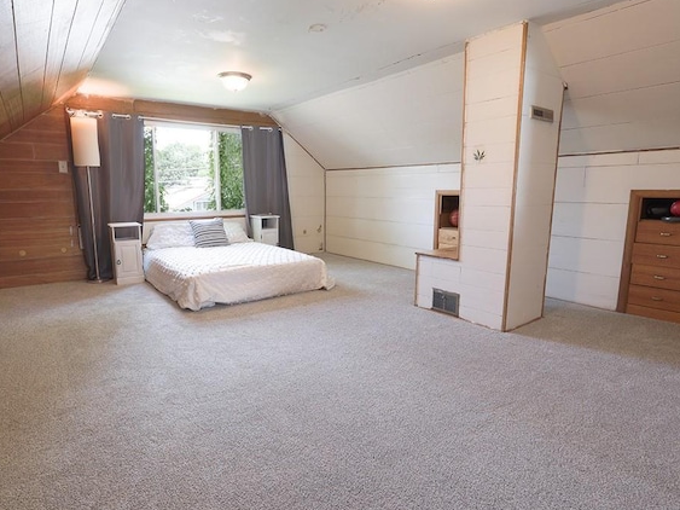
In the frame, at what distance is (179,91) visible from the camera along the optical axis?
5.04m

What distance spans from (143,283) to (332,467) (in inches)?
159

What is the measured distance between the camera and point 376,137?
17.8 feet

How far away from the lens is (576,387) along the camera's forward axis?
236cm

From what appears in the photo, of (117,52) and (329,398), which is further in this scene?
(117,52)

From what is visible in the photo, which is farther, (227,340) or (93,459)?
(227,340)

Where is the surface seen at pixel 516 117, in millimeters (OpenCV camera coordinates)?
(1315, -1019, 3012)

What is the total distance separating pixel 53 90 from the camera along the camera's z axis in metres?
3.89

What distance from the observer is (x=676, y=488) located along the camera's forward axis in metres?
1.55

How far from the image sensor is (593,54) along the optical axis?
3012 mm

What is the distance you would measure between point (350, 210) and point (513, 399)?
483cm

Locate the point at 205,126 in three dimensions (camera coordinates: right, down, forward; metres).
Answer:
(-1.94, -1.87, 6.10)

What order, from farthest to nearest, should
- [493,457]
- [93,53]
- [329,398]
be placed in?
[93,53], [329,398], [493,457]

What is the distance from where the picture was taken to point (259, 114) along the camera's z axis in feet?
21.2

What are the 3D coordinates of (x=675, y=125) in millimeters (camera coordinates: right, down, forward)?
(2738, -1057, 3236)

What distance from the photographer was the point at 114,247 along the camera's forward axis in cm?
491

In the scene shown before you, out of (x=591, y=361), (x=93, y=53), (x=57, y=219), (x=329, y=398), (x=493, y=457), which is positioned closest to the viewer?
(x=493, y=457)

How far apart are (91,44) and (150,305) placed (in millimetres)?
2253

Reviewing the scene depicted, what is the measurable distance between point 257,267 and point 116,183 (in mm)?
2460

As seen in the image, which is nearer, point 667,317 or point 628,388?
point 628,388

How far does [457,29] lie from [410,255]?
3.17m

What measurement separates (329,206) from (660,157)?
15.7 ft

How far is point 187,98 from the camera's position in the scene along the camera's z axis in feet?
17.8
